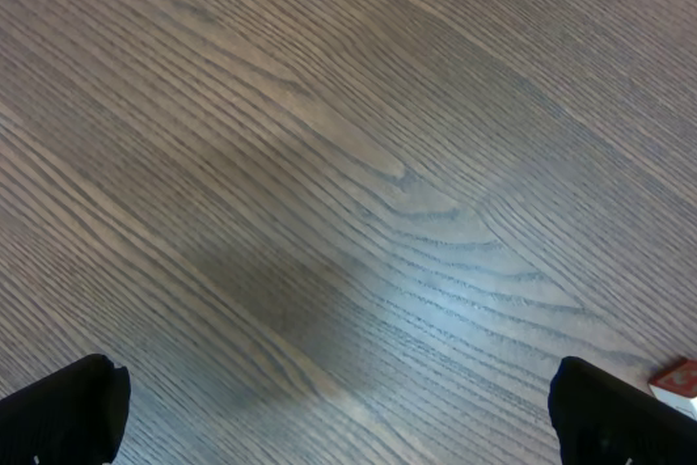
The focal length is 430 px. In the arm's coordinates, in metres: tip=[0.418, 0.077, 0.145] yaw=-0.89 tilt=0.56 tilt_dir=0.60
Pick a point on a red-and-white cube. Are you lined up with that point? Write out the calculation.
Red-and-white cube: at (696, 387)
Spot straight below the gripper: (308, 314)
Offset right in the picture: about 0.205 m
Offset up in the picture: about -0.035 m
Picture right, in the arm's axes = (cos(yaw), sin(yaw)) = (cos(-0.89), sin(-0.89)) = (0.629, -0.777)
Picture up, in the arm's axes = (-sin(yaw), cos(yaw)) = (0.777, 0.629)
Move = offset right * picture right + offset up * picture up = 0.205 * (0.629, -0.777) + (-0.035) * (0.777, 0.629) = (0.102, -0.181) m
Target = tip + move = (0.418, 0.077) + (0.102, -0.181) = (0.520, -0.104) m
Length of the move = sqrt(0.102^2 + (-0.181)^2) = 0.208 m
Lined up (within 0.02 m)? 0.208 >= 0.02, so no
